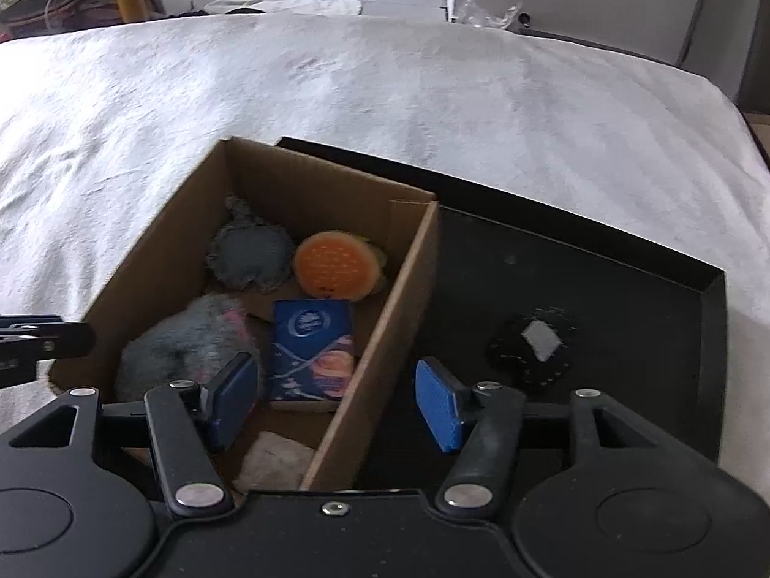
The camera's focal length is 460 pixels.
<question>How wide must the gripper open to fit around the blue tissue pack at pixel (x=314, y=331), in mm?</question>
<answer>46mm</answer>
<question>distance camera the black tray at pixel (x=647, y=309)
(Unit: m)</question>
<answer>0.283m</answer>
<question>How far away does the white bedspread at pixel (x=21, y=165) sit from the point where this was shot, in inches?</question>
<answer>18.2in</answer>
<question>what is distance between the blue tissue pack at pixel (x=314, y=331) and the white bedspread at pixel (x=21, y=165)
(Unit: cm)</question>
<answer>45.2cm</answer>
